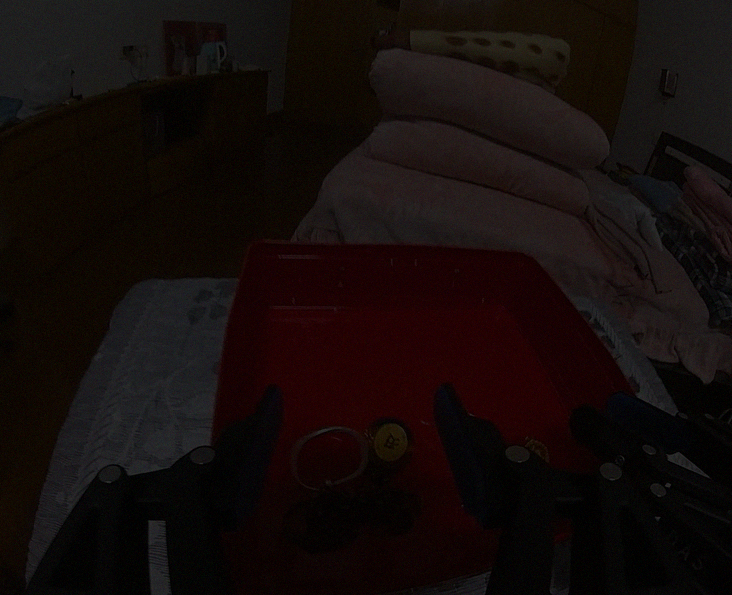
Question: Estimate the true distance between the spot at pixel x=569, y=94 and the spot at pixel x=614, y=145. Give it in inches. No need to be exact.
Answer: roughly 27 inches

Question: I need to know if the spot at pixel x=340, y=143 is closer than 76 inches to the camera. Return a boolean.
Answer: false

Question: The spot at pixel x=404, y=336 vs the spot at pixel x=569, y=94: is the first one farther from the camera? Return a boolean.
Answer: false

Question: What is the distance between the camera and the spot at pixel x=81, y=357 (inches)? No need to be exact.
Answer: roughly 28 inches

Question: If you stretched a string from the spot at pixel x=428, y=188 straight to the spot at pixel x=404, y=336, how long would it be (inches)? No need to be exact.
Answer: roughly 21 inches

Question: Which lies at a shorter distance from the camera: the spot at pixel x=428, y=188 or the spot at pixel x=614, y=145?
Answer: the spot at pixel x=428, y=188

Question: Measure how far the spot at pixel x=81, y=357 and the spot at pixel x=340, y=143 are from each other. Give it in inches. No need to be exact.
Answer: roughly 99 inches

